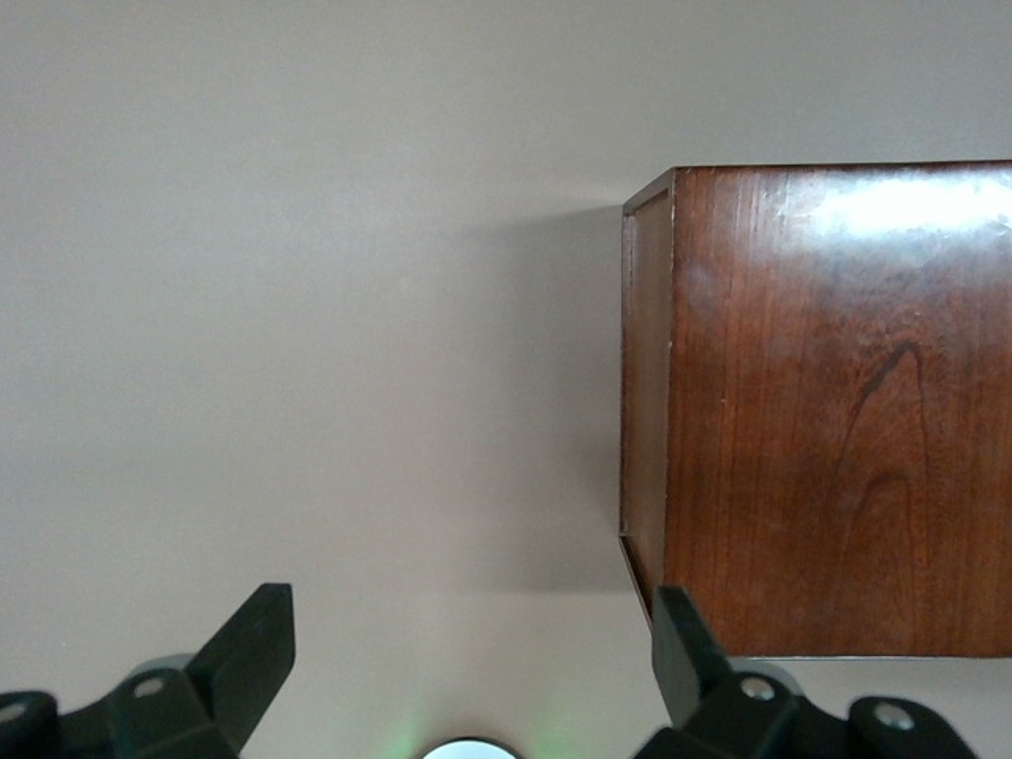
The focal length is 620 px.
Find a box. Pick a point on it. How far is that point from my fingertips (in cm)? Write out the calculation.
Where the fingertips would meet: pixel (472, 618), depth ≈ 16.4 cm
Box: pixel (824, 411), depth ≈ 40.6 cm
Ahead = object depth - fingertip depth = 40.6 - 16.4 = 24.2 cm
Right of the fingertips ≈ 21.9 cm
Down from the fingertips ≈ -4.5 cm
Distance = √(ahead² + right² + down²) = √(24.2² + 21.9² + (-4.5)²) = 32.9 cm
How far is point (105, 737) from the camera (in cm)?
10.1
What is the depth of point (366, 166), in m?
0.59
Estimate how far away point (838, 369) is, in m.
0.40
